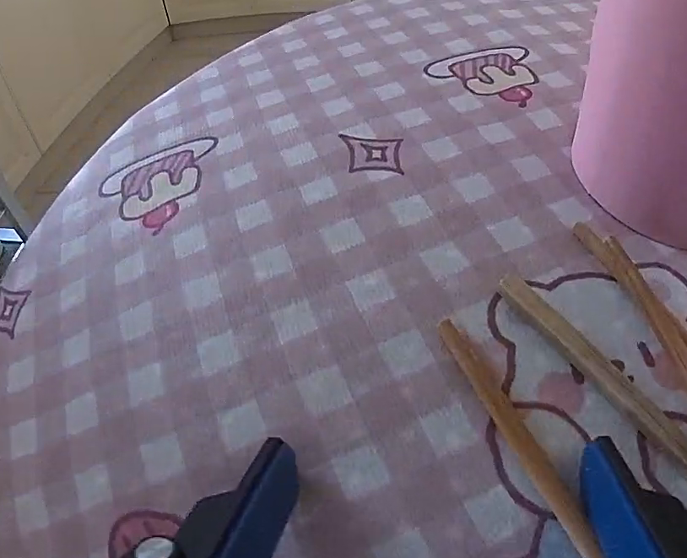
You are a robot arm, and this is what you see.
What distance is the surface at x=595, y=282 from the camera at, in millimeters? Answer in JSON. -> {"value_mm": 142}
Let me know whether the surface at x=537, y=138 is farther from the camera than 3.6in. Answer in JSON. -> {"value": true}
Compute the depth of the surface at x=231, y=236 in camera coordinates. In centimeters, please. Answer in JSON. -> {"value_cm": 17.4}
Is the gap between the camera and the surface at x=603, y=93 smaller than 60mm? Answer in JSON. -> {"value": false}
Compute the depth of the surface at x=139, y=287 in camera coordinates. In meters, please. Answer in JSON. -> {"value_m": 0.166}
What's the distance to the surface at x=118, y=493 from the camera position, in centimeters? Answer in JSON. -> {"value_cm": 12.3}
